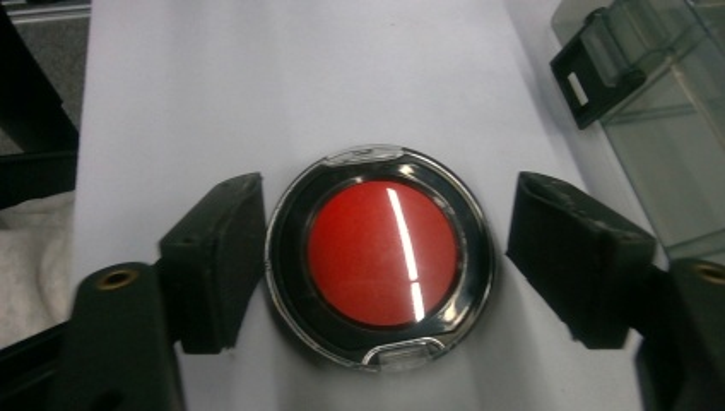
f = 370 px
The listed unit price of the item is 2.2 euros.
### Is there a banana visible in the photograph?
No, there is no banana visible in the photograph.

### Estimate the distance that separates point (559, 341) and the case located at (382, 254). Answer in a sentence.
Going straight from point (559, 341) to the case located at (382, 254) covers 5.6 cm.

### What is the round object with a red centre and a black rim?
It appears to be a cosmetic compact with a transparent cover.

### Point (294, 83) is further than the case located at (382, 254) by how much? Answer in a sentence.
The distance from the camera to point (294, 83) exceeds that to the case located at (382, 254) by 3.8 cm.

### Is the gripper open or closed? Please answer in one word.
Open

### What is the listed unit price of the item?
The listed unit price of the item is 2.2 euros.

